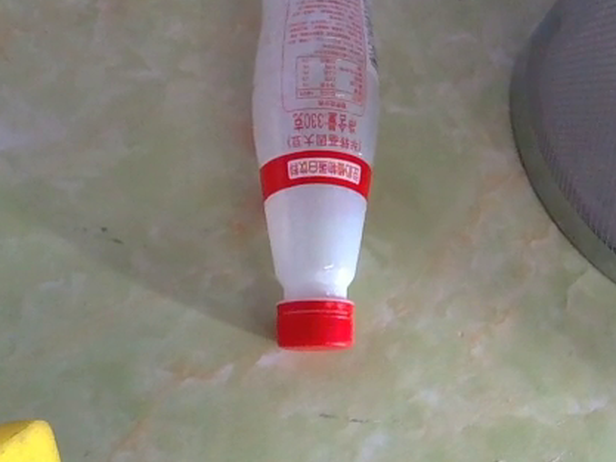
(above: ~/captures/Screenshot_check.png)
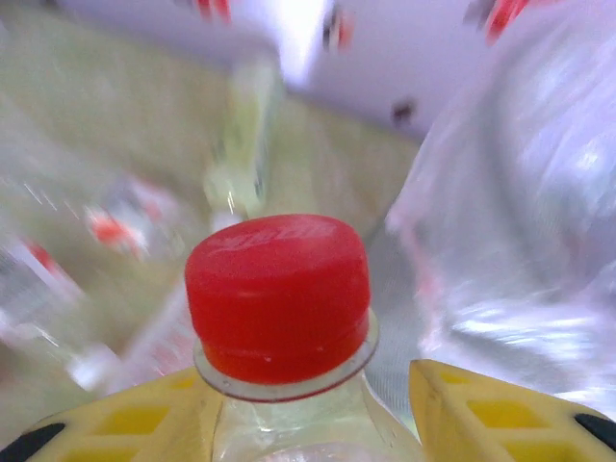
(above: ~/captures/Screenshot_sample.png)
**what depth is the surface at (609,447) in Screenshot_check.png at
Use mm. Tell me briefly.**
Somewhere near 249 mm.

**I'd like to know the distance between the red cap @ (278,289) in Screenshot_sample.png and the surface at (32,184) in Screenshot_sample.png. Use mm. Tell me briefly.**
About 412 mm, straight-line.

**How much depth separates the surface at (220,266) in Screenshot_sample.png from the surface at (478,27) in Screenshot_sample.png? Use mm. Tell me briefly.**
Something like 340 mm.

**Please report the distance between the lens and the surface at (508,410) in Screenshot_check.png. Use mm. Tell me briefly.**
The depth is 247 mm.

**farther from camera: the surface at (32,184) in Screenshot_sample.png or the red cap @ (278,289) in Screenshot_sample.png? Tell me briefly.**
That's the surface at (32,184) in Screenshot_sample.png.

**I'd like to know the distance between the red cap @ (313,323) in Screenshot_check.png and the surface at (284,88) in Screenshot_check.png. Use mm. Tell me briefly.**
My estimate is 95 mm.

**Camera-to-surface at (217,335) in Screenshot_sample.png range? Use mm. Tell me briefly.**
Roughly 67 mm.

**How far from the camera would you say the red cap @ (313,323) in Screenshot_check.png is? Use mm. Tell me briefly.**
Around 220 mm.

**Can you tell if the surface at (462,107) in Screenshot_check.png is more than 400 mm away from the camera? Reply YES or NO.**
NO

